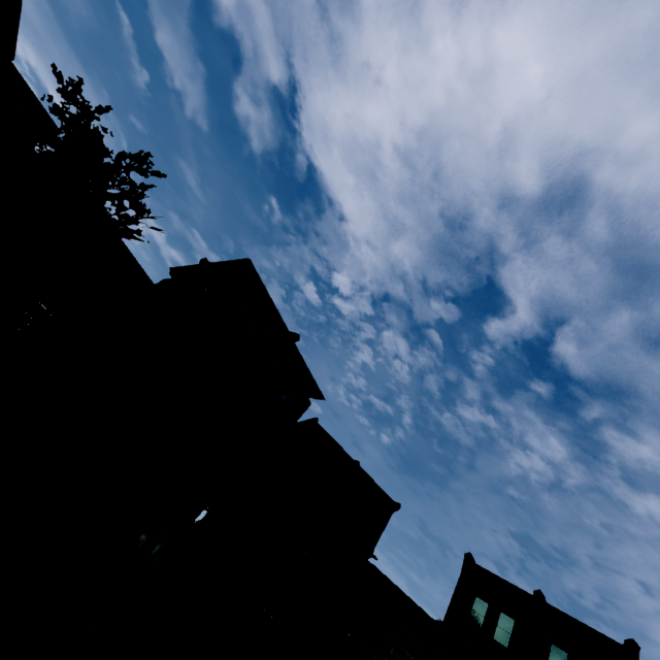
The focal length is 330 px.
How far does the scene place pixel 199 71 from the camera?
73688mm

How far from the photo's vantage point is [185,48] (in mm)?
71125

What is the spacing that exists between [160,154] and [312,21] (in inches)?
1867

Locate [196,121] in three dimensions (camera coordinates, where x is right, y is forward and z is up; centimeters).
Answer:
(-3103, 7669, 4853)

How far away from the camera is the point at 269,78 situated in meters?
79.5

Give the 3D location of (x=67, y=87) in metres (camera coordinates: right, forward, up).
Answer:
(-6.25, 7.86, 5.78)

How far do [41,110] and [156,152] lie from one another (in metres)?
78.1

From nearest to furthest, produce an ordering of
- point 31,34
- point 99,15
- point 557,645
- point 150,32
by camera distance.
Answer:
point 557,645 < point 31,34 < point 99,15 < point 150,32

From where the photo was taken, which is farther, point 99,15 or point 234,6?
point 234,6

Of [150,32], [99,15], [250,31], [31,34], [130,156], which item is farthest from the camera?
[250,31]

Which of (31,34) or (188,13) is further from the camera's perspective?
(188,13)

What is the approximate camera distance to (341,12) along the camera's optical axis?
78.1 m

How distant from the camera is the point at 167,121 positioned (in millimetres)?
74062

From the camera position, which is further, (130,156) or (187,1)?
(187,1)

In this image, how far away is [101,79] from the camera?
66.3 m

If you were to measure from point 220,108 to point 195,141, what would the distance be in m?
9.73

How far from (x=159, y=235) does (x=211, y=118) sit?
3039 centimetres

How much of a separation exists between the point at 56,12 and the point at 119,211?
8387cm

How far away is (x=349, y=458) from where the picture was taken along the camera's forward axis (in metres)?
26.8

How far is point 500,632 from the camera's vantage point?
23750 millimetres

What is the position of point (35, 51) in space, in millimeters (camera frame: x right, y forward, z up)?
(-53726, 60219, 50904)

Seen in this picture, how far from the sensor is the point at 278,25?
75812 mm

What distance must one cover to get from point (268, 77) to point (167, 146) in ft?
96.6
